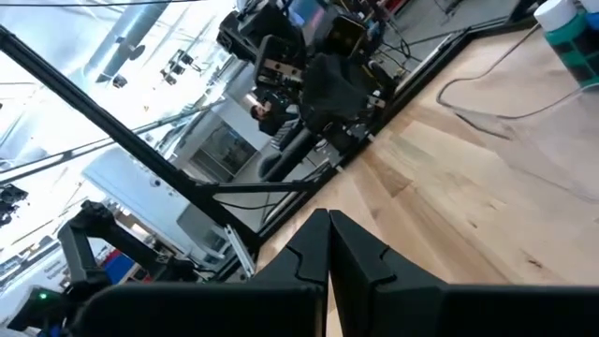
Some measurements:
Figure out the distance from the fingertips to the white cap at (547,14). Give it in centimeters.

The gap is 33.6 centimeters.

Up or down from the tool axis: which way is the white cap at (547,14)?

It's up in the gripper's frame.

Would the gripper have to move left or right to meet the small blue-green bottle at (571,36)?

Confirmed: right.

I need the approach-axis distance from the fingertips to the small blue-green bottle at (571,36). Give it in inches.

8.7 inches more.

